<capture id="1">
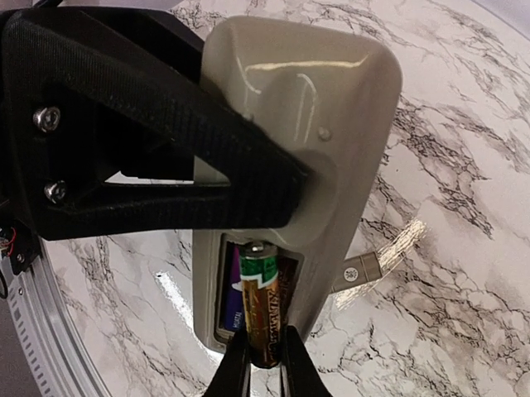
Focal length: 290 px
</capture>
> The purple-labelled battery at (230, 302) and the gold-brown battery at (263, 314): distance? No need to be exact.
17 mm
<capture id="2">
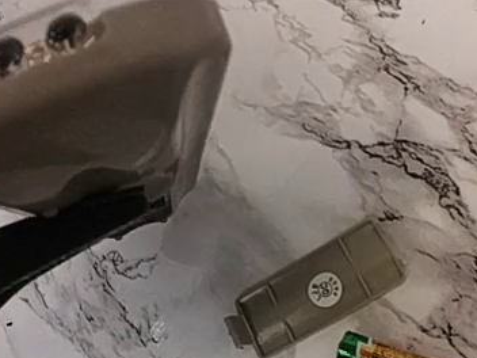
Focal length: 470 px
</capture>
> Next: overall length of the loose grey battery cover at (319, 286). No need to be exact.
61 mm
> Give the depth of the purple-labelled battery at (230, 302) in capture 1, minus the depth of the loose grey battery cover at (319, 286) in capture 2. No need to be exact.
-56 mm
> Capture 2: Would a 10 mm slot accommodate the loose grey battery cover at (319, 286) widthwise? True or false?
false
